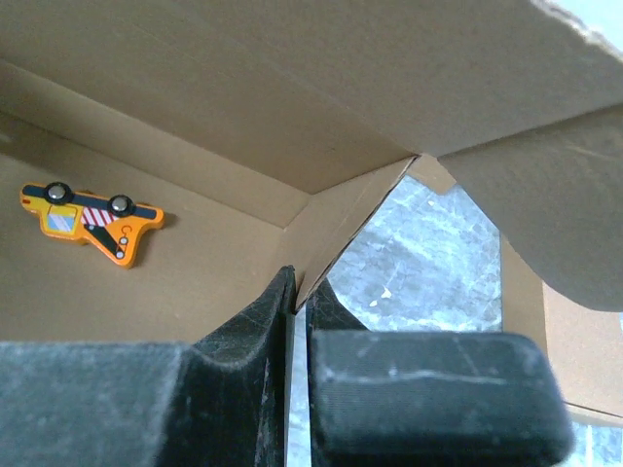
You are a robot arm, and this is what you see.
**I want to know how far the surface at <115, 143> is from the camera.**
around 26.2 centimetres

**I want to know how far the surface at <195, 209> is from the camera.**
around 29.4 centimetres

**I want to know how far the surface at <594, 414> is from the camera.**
around 29.9 centimetres

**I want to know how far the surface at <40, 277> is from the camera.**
around 24.8 centimetres

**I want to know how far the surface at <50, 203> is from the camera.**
around 24.8 centimetres

